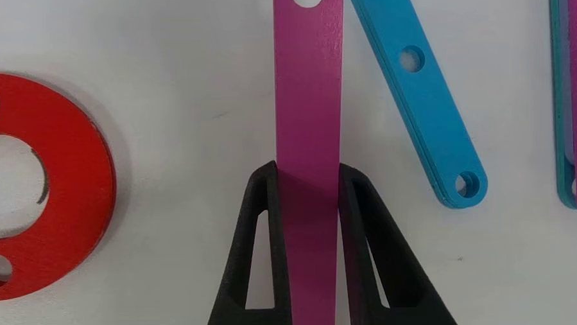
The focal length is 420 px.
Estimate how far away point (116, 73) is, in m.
0.138
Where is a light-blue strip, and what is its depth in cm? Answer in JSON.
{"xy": [418, 96], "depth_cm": 15.0}
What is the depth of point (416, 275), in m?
0.086
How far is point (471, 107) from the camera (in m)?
0.164
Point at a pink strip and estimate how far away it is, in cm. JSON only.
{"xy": [309, 96], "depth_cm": 11.1}
